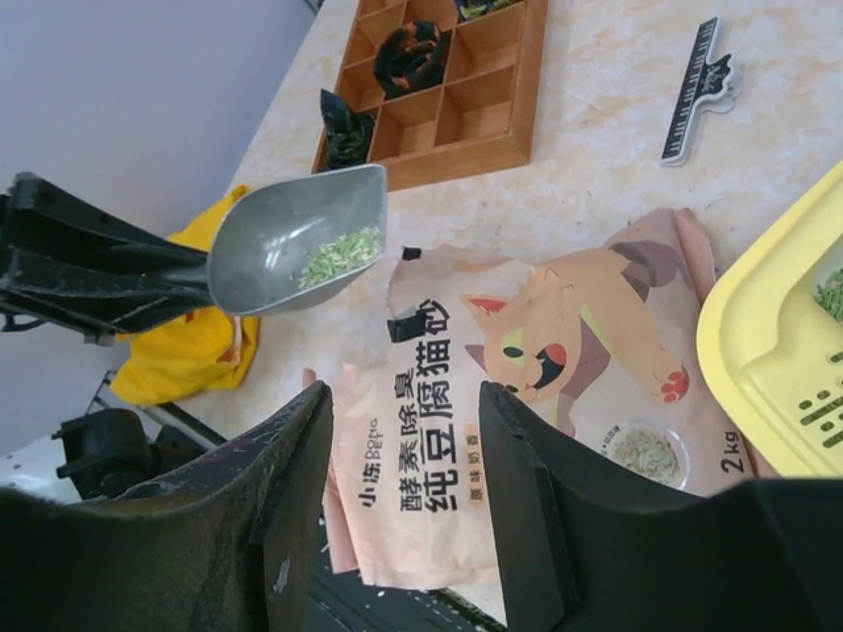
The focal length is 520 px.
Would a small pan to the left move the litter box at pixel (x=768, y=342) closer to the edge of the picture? yes
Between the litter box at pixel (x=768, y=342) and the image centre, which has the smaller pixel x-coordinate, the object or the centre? the centre
